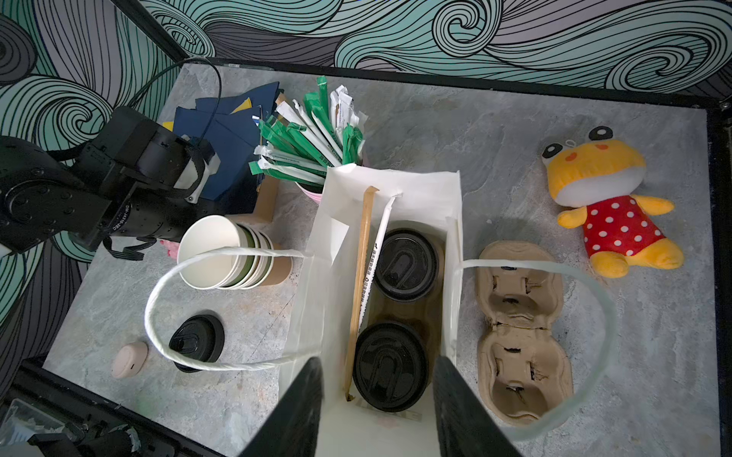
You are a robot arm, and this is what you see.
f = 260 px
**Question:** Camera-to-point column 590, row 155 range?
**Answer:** Approx. 36.9 cm.

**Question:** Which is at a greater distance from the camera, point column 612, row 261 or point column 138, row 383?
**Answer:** Point column 138, row 383.

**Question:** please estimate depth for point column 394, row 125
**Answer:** Approx. 52.3 cm.

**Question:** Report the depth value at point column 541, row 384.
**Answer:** Approx. 34.4 cm.

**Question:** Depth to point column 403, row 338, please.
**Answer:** Approx. 28.4 cm.

